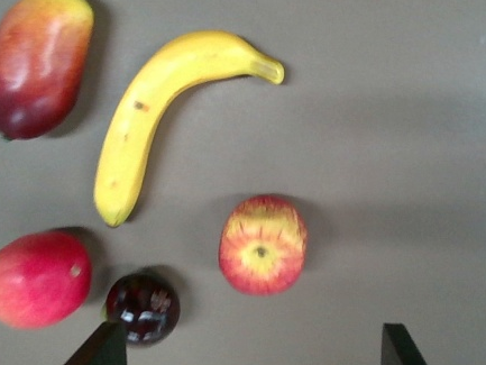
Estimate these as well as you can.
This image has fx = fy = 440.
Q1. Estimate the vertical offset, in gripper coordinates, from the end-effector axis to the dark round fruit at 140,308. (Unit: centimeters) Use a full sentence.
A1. The gripper's vertical error to the dark round fruit at 140,308, expressed in its own frame, is 5.2 centimeters down.

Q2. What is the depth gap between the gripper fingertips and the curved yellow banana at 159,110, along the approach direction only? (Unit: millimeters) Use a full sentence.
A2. Projected onto the approach axis, the distance from the fingertips to the curved yellow banana at 159,110 comes to 173 millimeters.

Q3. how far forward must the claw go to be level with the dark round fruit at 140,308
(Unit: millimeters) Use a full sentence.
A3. The approach depth from the fingertips to the dark round fruit at 140,308 is about 172 millimeters.

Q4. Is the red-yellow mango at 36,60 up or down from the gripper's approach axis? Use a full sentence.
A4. To aim directly at the red-yellow mango at 36,60, the end effector must shift, in its own frame, up.

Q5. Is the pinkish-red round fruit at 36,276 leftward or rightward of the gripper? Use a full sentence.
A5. To reach the pinkish-red round fruit at 36,276, the hand has to go left.

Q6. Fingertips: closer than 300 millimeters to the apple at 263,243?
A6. yep

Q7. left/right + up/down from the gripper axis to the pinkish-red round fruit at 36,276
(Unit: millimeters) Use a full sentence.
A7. To center the pinkish-red round fruit at 36,276 on the tool axis, the gripper moves 174 millimeters to the left and 23 millimeters down.

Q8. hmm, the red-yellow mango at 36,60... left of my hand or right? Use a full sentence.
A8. For alignment with the red-yellow mango at 36,60, the direction of travel is left.

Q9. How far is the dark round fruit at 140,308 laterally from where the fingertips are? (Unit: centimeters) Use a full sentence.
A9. Measured sideways from the fingers, the position of the dark round fruit at 140,308 is 10.0 centimeters to the left.

